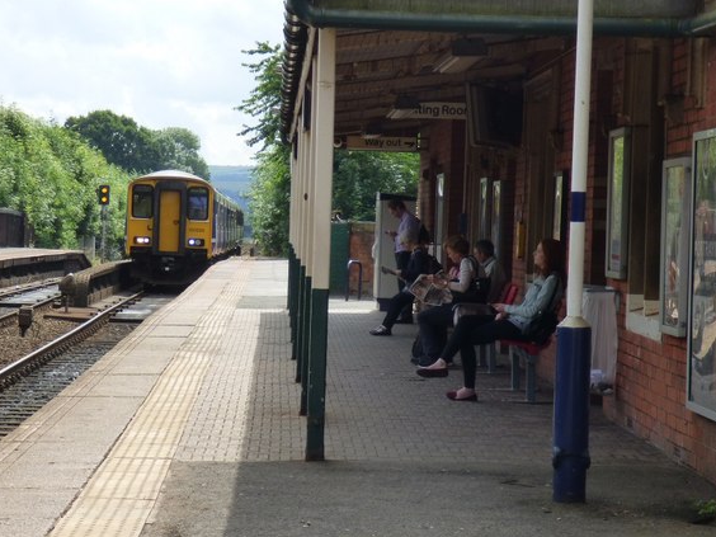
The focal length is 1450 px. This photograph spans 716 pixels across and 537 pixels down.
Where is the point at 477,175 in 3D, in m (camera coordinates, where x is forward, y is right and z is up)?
(16.31, 1.34, 1.04)

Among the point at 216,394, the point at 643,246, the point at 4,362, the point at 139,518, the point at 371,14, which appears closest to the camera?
the point at 139,518

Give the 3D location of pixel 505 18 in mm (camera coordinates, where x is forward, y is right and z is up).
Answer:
(7587, 770, 1303)

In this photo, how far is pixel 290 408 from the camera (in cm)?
1037

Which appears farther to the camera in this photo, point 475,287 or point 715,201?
point 475,287

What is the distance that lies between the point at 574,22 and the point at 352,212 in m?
31.1

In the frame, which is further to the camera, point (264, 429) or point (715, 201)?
point (264, 429)

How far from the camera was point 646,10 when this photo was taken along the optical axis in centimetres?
765

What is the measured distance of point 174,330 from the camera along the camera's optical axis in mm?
17976

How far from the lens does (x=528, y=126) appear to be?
13.1 m

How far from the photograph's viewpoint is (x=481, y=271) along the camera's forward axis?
12.7 metres

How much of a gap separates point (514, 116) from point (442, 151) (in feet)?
18.4

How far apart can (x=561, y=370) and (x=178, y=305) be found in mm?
16735

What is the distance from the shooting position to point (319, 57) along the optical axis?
807 cm

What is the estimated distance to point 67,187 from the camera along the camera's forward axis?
75.6 meters

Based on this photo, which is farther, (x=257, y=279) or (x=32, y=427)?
(x=257, y=279)

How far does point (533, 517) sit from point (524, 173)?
22.7 ft

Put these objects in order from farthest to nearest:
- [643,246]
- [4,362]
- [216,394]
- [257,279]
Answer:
[257,279]
[4,362]
[216,394]
[643,246]

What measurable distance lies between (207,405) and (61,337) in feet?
32.0

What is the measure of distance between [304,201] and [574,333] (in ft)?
23.1

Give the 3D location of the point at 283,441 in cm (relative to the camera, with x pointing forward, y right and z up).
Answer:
(876, -45, -104)

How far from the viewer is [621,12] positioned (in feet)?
25.2

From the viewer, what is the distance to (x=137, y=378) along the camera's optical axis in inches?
490
